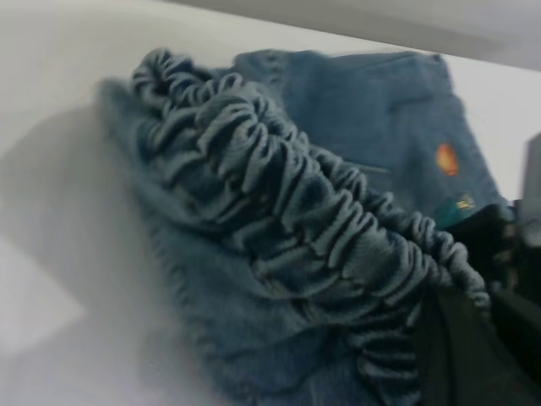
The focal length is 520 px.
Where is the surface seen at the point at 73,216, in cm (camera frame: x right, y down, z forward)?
(-9.4, 0.3, 24.3)

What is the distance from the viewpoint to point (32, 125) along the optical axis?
0.243m

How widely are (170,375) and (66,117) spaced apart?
13.4 cm

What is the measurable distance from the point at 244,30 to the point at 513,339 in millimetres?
291

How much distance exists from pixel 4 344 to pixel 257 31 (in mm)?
246

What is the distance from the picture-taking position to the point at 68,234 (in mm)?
239

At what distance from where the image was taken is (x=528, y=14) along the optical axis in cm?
63.0

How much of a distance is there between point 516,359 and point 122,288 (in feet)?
0.625

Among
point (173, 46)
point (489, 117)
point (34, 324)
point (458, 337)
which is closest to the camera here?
point (458, 337)

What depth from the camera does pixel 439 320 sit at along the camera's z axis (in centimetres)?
11.1

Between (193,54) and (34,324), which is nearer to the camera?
(34,324)

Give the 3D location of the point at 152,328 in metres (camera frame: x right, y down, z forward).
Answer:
(-0.059, 0.057, 0.250)

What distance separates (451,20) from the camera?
59.2 cm

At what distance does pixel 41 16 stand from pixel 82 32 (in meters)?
0.020

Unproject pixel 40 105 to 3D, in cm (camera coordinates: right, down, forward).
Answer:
(-11.2, -4.9, 24.7)

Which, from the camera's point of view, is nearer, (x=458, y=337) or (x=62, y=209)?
(x=458, y=337)

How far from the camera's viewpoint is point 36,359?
0.217 m

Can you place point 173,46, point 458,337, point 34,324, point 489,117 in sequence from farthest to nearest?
1. point 489,117
2. point 173,46
3. point 34,324
4. point 458,337

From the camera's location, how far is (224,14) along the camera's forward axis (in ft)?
1.115

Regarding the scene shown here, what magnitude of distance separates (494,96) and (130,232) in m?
0.461

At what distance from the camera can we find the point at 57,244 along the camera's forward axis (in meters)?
0.234

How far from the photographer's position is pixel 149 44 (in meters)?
0.295

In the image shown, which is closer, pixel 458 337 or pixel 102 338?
pixel 458 337
